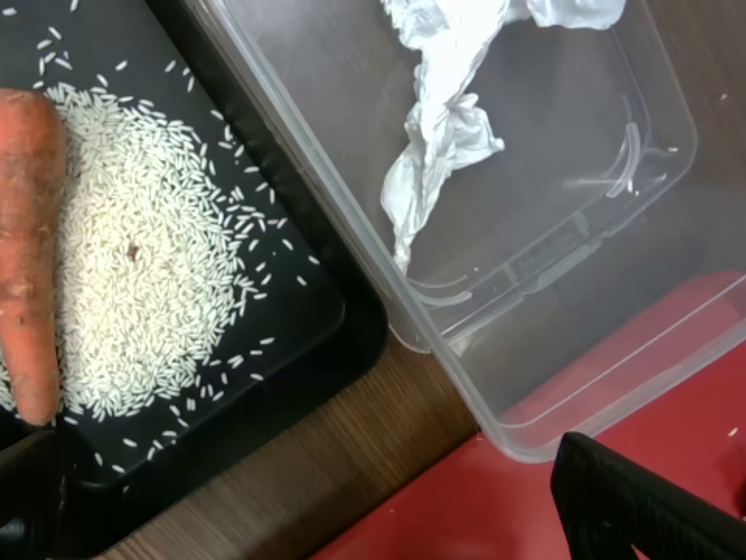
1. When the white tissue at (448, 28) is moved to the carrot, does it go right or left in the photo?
left
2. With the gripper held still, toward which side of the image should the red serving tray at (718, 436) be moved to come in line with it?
left
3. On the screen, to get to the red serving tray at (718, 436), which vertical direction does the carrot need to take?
down
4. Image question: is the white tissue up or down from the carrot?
up
